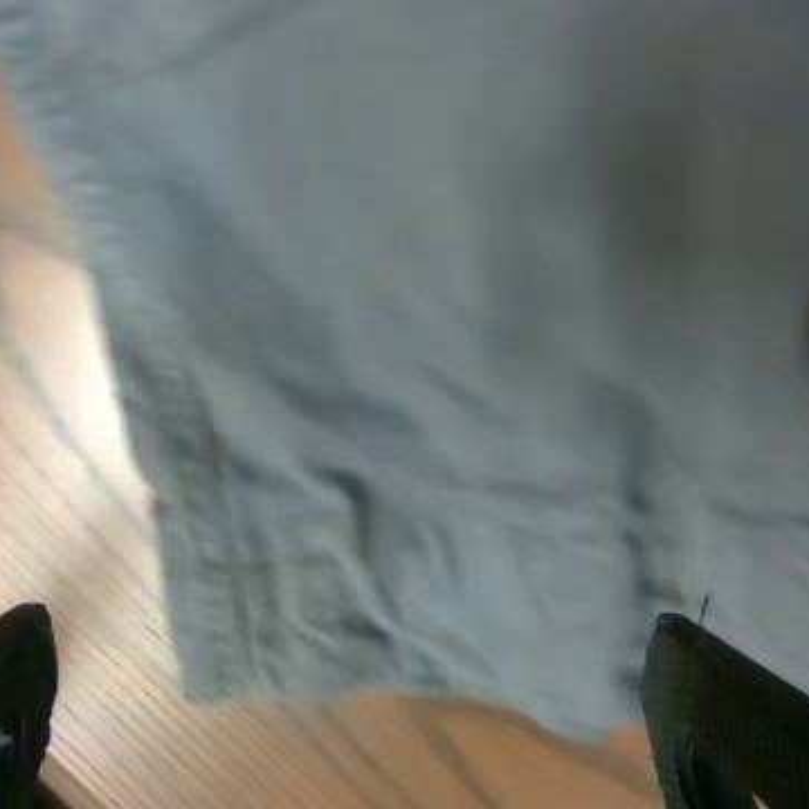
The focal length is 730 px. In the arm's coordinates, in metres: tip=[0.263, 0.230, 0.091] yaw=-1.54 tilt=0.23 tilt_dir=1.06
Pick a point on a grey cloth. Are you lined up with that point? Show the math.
Grey cloth: at (475, 223)
Going straight down, the gripper lands at: (431, 415)
Error right in the picture ≈ 0.009 m
Error up in the picture ≈ 0.050 m
Picture right, in the arm's axes = (cos(yaw), sin(yaw)) = (cos(-1.54), sin(-1.54)) = (0.031, -1.000)
Picture up, in the arm's axes = (-sin(yaw), cos(yaw)) = (1.000, 0.031)
Move = error right · picture right + error up · picture up = 0.009 · (0.031, -1.000) + 0.050 · (1.000, 0.031) = (0.050, -0.007) m
New position = tip + move = (0.263, 0.230) + (0.050, -0.007) = (0.313, 0.223) m
Distance to move = √(0.050² + (-0.007)²) = 0.050 m
Lined up (within 0.02 m)? 0.050 ≥ 0.02, so no
